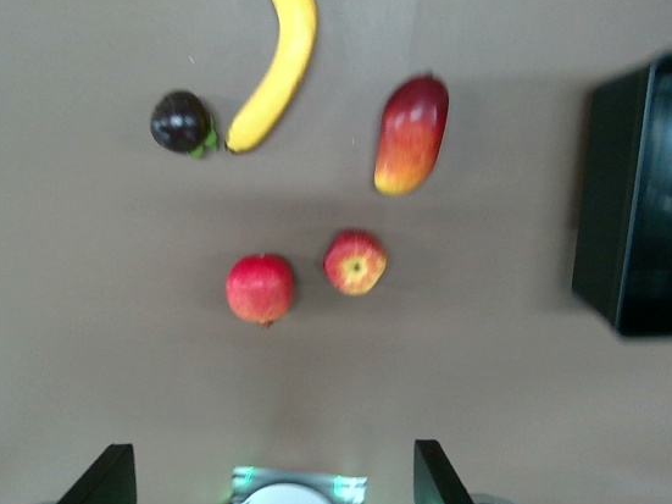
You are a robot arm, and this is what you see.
From the camera's view, does the apple add to the count of things on the gripper's left side?
A: yes
B: no
Answer:
B
Should a hand pushing the apple toward the gripper rest on its right side, camera's view?
A: no
B: yes
Answer:
B
